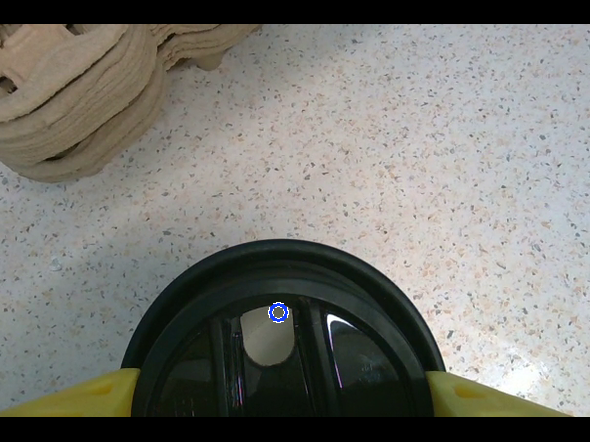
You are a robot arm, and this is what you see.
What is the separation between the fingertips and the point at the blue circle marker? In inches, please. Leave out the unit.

0.8

